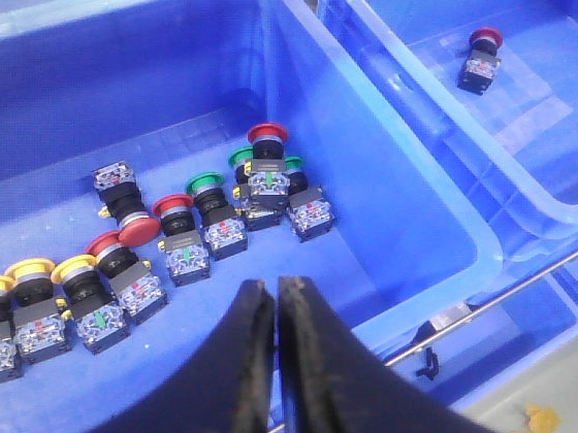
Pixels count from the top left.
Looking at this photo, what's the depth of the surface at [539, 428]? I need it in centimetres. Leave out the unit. 115.3
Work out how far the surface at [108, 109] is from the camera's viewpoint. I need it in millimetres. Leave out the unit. 467
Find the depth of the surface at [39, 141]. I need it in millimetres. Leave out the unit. 457
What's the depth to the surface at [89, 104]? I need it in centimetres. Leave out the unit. 44.9
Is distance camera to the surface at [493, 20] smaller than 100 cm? yep
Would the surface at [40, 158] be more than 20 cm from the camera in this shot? yep
